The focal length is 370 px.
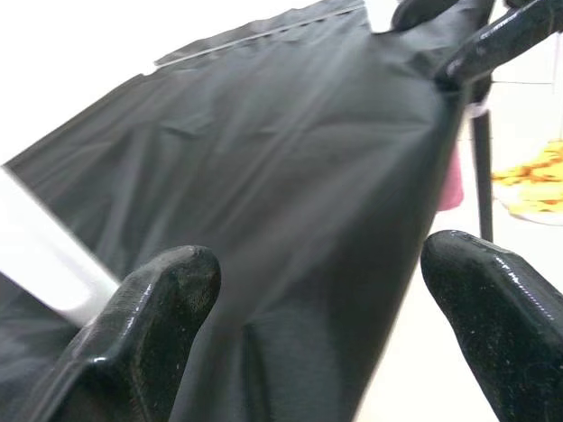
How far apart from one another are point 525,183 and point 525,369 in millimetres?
1018

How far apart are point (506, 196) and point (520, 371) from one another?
3.271ft

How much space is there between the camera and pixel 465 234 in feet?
0.298

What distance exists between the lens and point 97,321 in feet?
0.214

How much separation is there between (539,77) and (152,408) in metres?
1.052

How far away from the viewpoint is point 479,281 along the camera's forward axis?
0.245 ft

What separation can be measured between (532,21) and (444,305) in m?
0.192

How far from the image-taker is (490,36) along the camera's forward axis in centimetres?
20.4

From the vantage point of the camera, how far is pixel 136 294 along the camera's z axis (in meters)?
0.071

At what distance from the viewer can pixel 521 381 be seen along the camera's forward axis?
2.48 inches

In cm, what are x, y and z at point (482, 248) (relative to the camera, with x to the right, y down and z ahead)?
(4.4, 0.8, 8.0)

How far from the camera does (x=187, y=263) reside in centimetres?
8.7

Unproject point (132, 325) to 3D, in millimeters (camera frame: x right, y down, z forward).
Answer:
(-26, 20, 64)

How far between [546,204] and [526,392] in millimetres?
1017

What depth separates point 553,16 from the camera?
0.642 feet

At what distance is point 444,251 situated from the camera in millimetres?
90

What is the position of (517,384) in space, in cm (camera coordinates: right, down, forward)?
(4.2, 3.1, 6.4)

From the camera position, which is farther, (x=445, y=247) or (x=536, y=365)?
(x=445, y=247)
